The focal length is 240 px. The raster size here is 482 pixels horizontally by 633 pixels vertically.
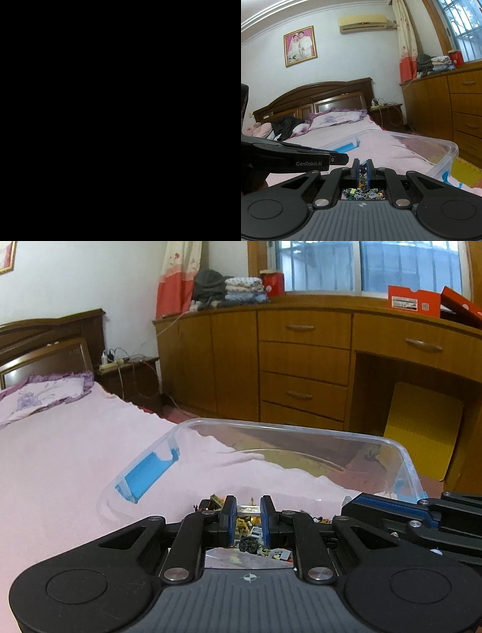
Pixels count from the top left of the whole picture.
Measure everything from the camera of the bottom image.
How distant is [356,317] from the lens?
2.664 feet

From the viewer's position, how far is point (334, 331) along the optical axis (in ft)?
2.98

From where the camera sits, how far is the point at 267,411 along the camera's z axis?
135.2 cm

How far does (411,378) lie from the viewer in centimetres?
102.5

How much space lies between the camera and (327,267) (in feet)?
4.18

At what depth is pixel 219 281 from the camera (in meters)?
1.52

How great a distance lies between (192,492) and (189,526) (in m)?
0.26

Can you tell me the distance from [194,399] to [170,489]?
5.161 feet

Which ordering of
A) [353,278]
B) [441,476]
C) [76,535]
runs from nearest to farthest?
[76,535], [441,476], [353,278]

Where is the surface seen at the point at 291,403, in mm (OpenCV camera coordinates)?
(254, -169, 1221)

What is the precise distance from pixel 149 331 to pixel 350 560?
2.18 m

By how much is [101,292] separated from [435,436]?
7.966 feet

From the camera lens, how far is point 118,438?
23.50 inches

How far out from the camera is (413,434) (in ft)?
3.51

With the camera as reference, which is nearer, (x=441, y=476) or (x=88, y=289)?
(x=441, y=476)

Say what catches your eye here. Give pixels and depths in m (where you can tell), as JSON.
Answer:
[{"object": "pink sheet", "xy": [64, 464], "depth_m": 0.480}, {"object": "pillow", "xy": [37, 397]}, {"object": "clear plastic box", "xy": [310, 431]}, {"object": "yellow foam mat", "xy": [421, 428], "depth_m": 1.032}, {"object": "wooden drawer cabinet", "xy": [303, 366], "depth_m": 1.083}]

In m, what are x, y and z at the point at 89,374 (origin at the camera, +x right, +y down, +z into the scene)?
(-1.047, -0.433, 1.410)

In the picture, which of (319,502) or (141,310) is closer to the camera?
(319,502)
